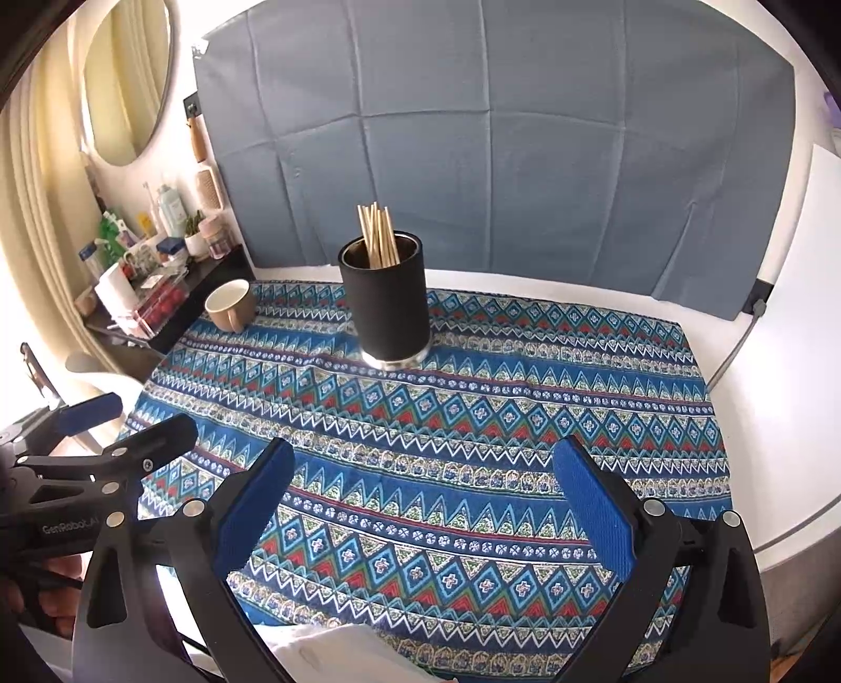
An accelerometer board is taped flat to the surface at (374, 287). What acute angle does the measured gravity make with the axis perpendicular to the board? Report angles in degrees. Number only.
90
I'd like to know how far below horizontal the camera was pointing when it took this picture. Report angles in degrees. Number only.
45
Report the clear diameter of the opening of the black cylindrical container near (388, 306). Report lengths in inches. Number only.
4
